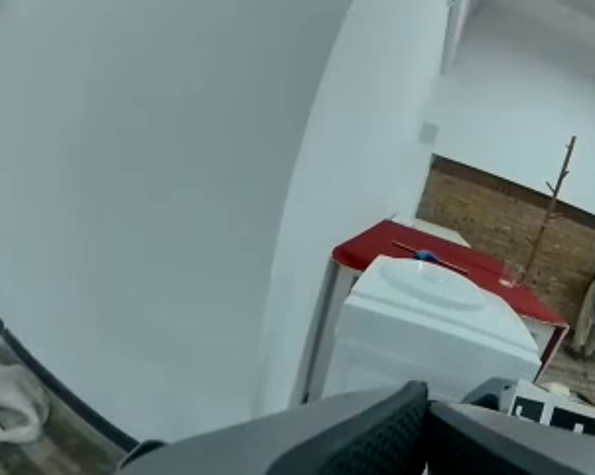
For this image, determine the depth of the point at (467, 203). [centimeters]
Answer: About 261.6 cm.
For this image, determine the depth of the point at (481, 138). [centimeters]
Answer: About 236.8 cm.
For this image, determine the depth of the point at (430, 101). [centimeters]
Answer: About 232.2 cm.
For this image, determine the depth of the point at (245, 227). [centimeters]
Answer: About 55.8 cm.
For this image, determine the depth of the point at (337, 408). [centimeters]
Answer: About 8.7 cm.
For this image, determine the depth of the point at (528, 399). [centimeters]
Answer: About 17.5 cm.
